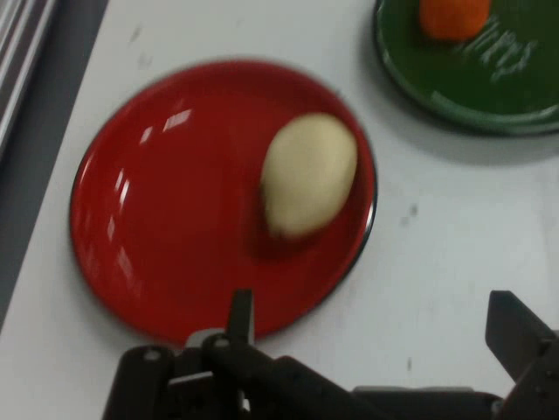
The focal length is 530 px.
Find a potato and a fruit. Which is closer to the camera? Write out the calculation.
Potato: pixel (308, 174), depth ≈ 38.1 cm
Fruit: pixel (452, 15), depth ≈ 46.2 cm
Compare the depths: 38.1 < 46.2
Closer: potato
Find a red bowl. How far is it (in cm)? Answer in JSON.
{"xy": [166, 201], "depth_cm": 45.0}
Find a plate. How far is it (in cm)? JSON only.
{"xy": [488, 82], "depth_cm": 45.7}
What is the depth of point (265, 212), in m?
0.403
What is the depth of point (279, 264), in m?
0.412
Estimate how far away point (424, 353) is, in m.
0.379
